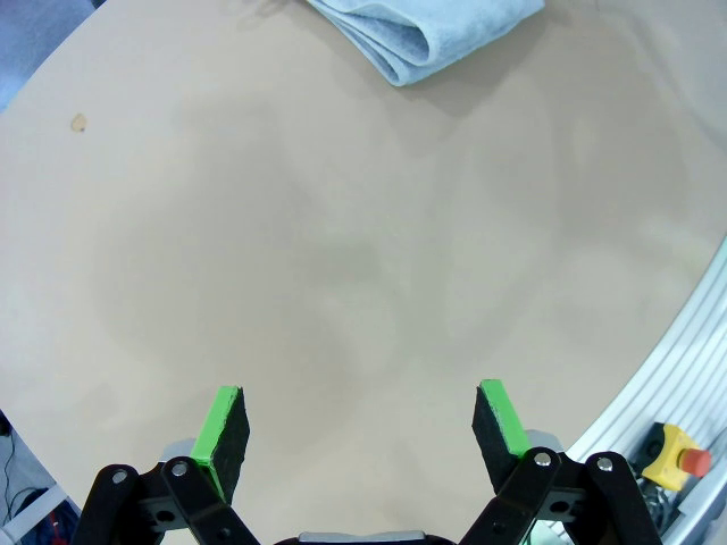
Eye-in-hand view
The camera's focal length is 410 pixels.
distance from the towel at pixel (426,32) to pixel (232,335) is roughly 10.4 inches
When the red button at pixel (698,462) and the towel at pixel (426,32) are compared by camera distance, the farther is the red button.
The distance from the camera to pixel (391,421) comes out to 11.7 inches.
In camera coordinates, pixel (69,186) has a depth of 11.0 inches.
